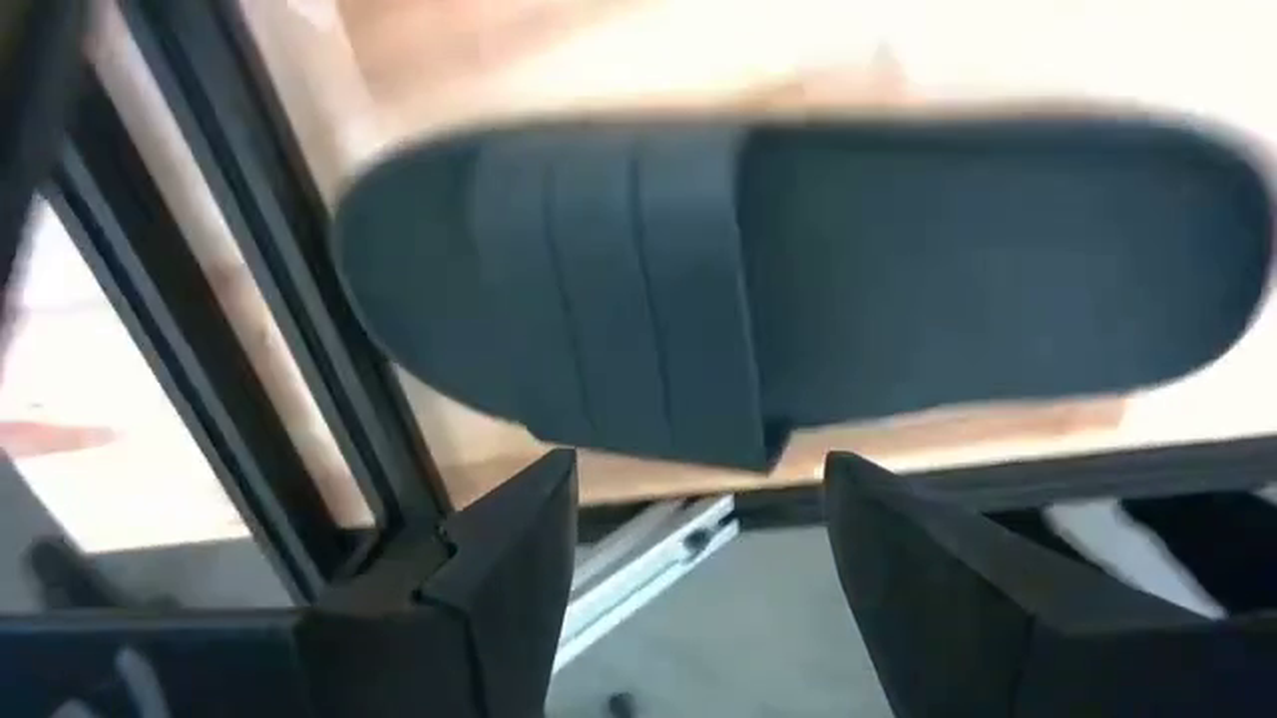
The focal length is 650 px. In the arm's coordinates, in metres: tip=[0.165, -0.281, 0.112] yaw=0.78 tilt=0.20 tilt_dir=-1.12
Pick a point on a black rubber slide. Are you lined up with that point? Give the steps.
Black rubber slide: pixel (1030, 262)
Spot straight below the gripper: (700, 271)
Error right in the picture ≈ 0.090 m
Error up in the picture ≈ 0.005 m
Picture right, in the arm's axes = (cos(yaw), sin(yaw)) = (cos(0.78), sin(0.78)) = (0.711, 0.703)
Picture up, in the arm's axes = (-sin(yaw), cos(yaw)) = (-0.703, 0.711)
Move = error right × picture right + error up × picture up = 0.090 × (0.711, 0.703) + 0.005 × (-0.703, 0.711) = (0.060, 0.067) m
New position = tip + move = (0.165, -0.281) + (0.060, 0.067) = (0.225, -0.214) m
Distance to move = √(0.060² + 0.067²) = 0.090 m
Lined up (within 0.02 m)? 0.090 ≥ 0.02, so no
